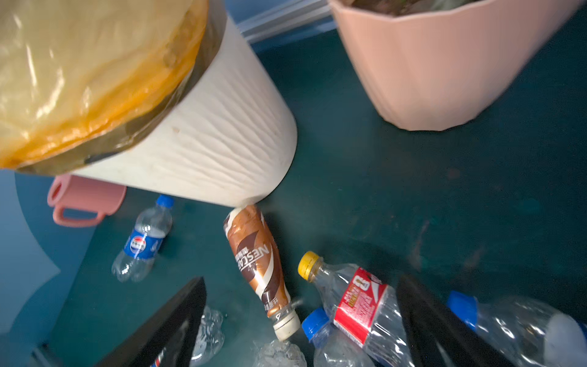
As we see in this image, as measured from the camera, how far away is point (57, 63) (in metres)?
0.12

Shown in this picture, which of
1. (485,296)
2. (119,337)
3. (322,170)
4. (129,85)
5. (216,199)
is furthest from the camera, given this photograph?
(119,337)

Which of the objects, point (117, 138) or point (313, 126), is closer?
point (117, 138)

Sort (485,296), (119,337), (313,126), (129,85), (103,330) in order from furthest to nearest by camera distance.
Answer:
1. (103,330)
2. (119,337)
3. (313,126)
4. (485,296)
5. (129,85)

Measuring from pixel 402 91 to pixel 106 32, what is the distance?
23.1 centimetres

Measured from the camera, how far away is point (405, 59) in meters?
0.16

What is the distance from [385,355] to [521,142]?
25.3cm

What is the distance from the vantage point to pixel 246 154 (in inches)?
10.29

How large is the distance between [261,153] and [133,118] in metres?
0.15

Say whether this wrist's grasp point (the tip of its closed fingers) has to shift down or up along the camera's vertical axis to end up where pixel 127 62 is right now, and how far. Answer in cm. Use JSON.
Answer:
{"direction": "up", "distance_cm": 11.6}

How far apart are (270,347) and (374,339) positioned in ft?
0.39

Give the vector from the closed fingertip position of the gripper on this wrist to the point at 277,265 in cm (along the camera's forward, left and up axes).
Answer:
(18.1, 2.2, -7.1)

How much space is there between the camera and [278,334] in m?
0.25

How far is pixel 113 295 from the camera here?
1.489 feet

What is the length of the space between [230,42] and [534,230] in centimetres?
34.9

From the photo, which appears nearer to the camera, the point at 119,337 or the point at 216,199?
the point at 216,199

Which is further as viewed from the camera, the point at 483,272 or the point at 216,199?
the point at 216,199

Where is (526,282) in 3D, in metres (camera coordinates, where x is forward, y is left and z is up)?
(0.193, -0.217, -0.101)

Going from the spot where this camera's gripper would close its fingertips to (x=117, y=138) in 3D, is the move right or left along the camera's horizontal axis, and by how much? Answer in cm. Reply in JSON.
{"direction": "left", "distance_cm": 13.5}

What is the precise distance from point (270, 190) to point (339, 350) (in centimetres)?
21.3

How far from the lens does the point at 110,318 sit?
43.5 centimetres

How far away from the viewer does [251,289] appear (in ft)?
1.03

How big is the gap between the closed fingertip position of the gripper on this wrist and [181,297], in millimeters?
46

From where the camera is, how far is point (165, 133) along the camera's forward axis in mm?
179

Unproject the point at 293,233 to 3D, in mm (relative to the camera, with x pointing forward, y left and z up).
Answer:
(313, 1, -92)

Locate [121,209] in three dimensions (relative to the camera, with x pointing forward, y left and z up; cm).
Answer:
(55.6, 46.8, -10.4)

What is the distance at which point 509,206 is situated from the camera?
215 mm
